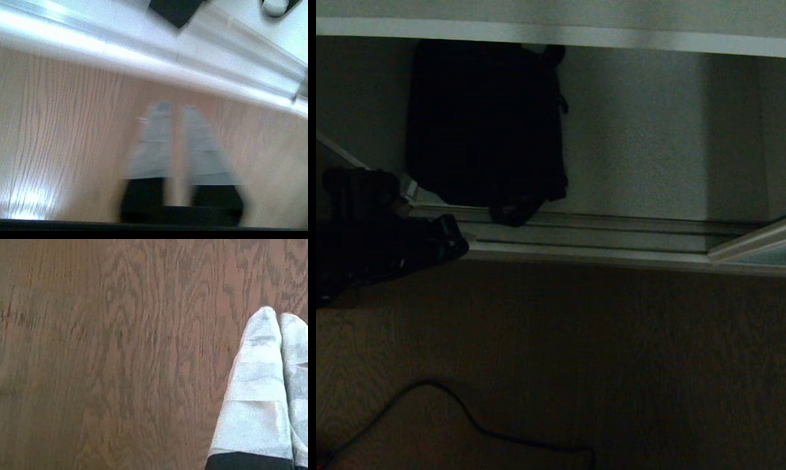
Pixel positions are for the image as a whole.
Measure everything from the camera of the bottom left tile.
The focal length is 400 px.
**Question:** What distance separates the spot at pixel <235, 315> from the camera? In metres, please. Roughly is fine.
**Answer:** roughly 0.56 metres

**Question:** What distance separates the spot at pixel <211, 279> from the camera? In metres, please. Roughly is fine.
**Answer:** roughly 0.56 metres

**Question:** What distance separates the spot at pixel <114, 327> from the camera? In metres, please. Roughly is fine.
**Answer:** roughly 0.59 metres

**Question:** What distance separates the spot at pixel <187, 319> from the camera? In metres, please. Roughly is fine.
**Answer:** roughly 0.57 metres

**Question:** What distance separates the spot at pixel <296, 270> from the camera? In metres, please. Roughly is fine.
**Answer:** roughly 0.54 metres

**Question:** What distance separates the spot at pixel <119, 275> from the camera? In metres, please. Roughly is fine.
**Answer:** roughly 0.59 metres

